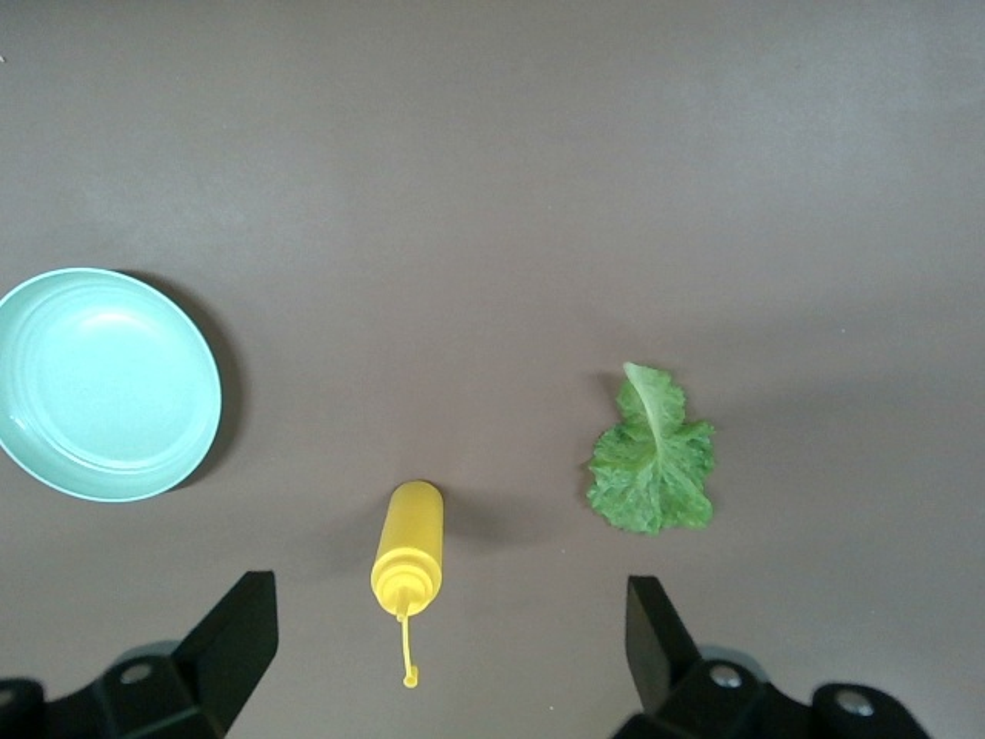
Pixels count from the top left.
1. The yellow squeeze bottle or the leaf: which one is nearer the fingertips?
the yellow squeeze bottle
